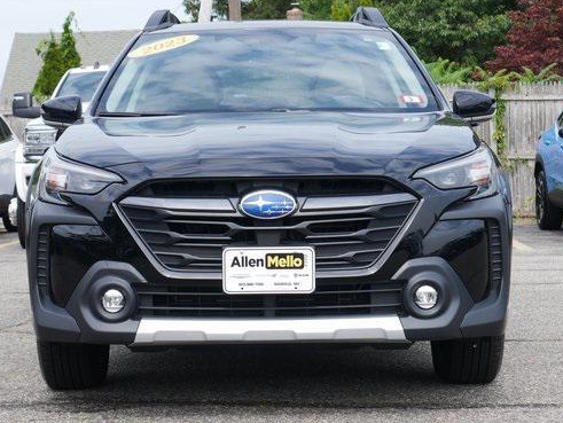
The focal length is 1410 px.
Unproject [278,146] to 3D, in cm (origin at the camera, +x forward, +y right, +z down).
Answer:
(572, -1, -27)

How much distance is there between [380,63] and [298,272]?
1993mm

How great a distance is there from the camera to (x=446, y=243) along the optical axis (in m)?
5.61

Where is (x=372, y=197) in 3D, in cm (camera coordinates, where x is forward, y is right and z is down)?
(555, 36, -5)

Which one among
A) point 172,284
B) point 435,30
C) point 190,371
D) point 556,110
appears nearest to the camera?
point 172,284

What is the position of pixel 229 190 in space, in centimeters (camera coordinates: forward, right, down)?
(554, -20, -8)

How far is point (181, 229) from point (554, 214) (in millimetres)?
12656

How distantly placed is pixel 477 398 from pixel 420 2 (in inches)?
1590

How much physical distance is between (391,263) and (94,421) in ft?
4.38

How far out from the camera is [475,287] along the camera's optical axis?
5711mm

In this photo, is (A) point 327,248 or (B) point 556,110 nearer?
(A) point 327,248

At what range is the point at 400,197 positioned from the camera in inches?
219

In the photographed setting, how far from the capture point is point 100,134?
6098 millimetres

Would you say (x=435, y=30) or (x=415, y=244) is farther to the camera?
(x=435, y=30)

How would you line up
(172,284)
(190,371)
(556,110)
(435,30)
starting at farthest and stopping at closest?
(435,30), (556,110), (190,371), (172,284)

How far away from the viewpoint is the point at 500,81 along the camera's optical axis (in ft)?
71.0

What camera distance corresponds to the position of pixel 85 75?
17.2 metres

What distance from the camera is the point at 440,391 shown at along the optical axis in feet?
20.2

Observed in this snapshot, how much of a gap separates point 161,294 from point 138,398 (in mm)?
703

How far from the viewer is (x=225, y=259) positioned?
5484mm

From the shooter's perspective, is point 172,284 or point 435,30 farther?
point 435,30

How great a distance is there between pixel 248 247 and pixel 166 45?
2.12m

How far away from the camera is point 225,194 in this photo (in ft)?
18.2
